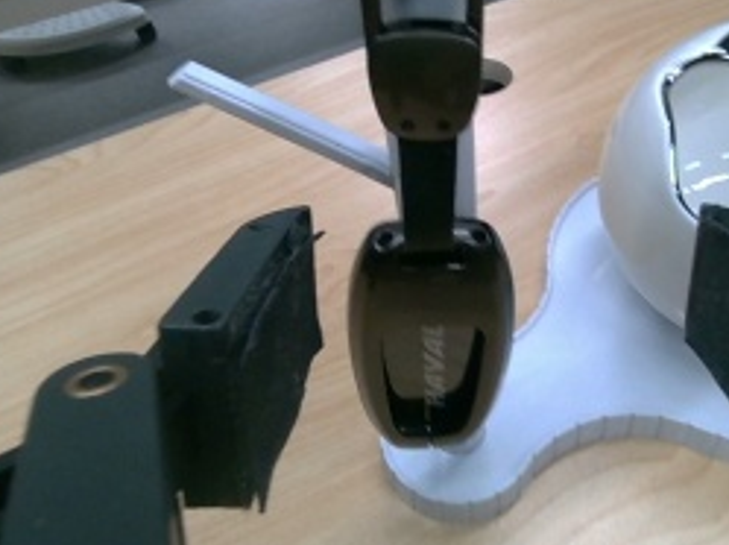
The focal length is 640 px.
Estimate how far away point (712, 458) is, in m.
0.233
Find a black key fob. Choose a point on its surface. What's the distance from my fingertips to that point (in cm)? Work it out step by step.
Where the fingertips would meet: pixel (490, 256), depth ≈ 11.4 cm
Black key fob: pixel (428, 294), depth ≈ 14.7 cm
Forward = object depth − fingertip depth = 14.7 − 11.4 = 3.3 cm
Right of the fingertips ≈ -1.1 cm
Down from the fingertips ≈ 1.1 cm
Total distance = √(forward² + right² + down²) = √(3.3² + (-1.1)² + 1.1²) = 3.6 cm
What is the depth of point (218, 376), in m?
0.068
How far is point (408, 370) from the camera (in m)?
0.163
